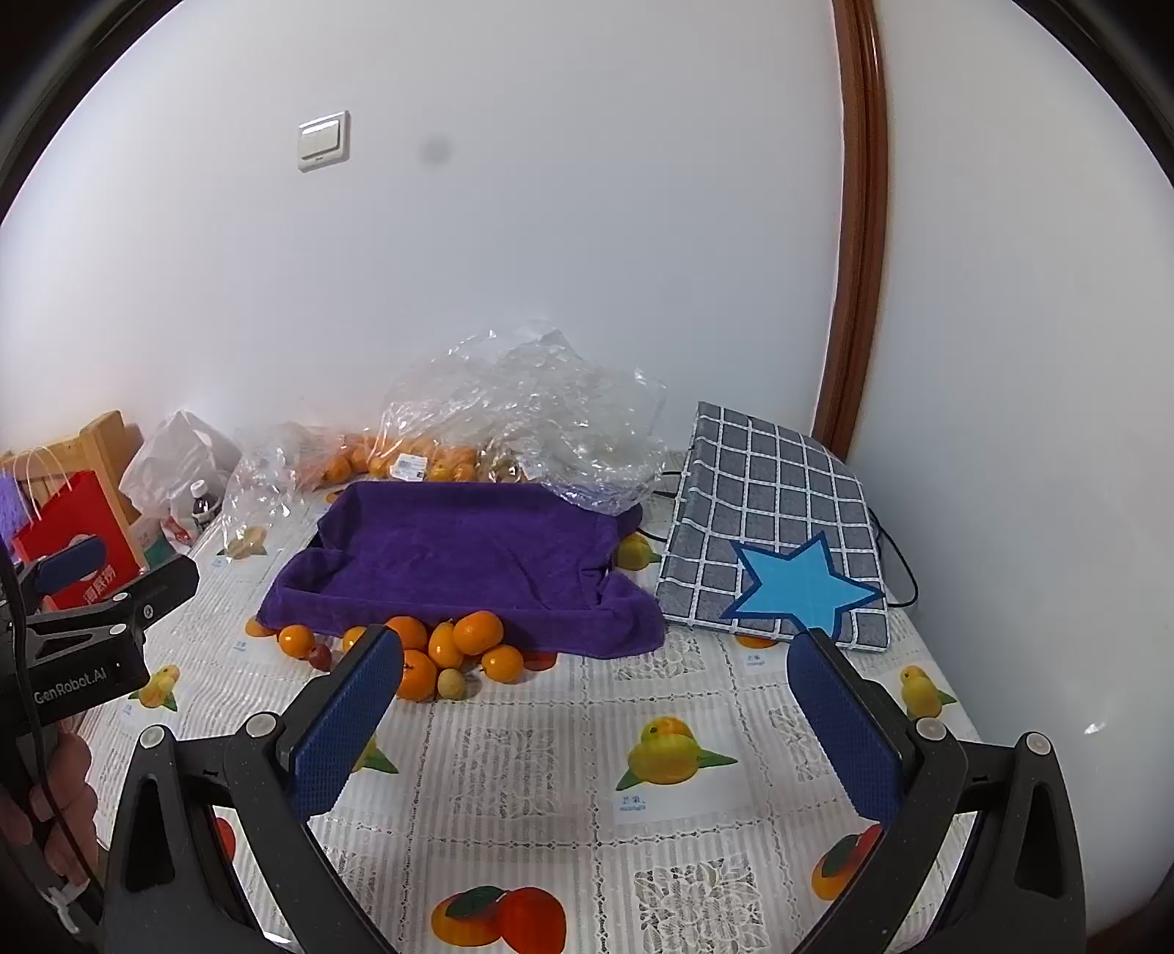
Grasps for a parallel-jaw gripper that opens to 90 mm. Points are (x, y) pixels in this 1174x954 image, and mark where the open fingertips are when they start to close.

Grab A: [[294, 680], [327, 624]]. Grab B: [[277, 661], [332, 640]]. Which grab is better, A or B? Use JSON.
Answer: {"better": "B", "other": "blocked"}

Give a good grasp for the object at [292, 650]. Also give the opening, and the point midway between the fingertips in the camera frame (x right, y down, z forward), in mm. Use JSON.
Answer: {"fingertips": [[295, 670], [321, 630]], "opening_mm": 51, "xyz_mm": [-263, 137, 337]}

